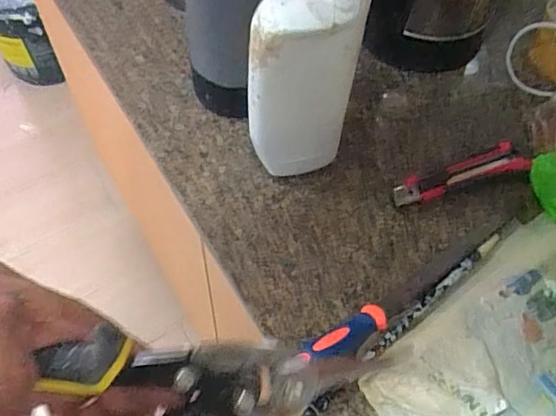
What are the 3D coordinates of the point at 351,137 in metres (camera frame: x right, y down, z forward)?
(0.078, -0.075, 0.558)

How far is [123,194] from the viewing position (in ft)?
5.52

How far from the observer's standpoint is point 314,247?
483 millimetres

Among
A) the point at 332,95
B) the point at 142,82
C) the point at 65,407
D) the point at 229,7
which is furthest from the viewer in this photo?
the point at 229,7

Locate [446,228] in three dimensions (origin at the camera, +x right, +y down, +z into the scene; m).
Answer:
(0.161, 0.019, 0.499)

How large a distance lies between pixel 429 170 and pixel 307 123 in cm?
14.9

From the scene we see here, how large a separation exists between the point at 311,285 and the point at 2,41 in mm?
1589

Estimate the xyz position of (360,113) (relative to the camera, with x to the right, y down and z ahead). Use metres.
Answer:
(0.091, -0.104, 0.576)

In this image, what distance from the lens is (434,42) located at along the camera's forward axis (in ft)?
1.99

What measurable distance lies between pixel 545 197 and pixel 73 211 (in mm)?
1604

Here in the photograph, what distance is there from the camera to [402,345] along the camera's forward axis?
428 mm

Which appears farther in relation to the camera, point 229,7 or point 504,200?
point 229,7

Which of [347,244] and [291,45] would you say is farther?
[347,244]

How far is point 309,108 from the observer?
446 mm

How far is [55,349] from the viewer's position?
0.856ft

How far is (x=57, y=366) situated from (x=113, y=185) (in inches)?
58.46

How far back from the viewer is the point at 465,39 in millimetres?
610

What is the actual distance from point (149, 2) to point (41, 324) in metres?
0.50

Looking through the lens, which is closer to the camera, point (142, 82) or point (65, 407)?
point (65, 407)

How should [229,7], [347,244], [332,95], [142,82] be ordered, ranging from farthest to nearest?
1. [229,7]
2. [142,82]
3. [347,244]
4. [332,95]

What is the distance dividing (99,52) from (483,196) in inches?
17.55

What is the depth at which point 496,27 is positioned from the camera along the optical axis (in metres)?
0.60

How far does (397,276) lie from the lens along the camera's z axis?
1.550ft
